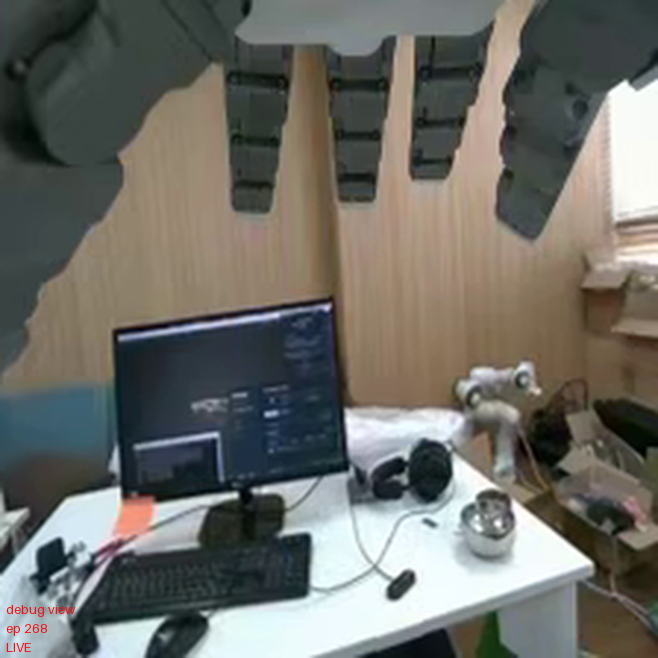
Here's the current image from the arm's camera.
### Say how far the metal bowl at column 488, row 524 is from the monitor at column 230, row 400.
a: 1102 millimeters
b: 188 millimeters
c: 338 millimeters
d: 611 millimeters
d

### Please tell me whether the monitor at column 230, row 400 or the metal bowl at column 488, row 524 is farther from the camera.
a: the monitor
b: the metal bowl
a

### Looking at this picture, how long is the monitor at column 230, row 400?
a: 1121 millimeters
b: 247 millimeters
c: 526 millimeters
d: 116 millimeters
c

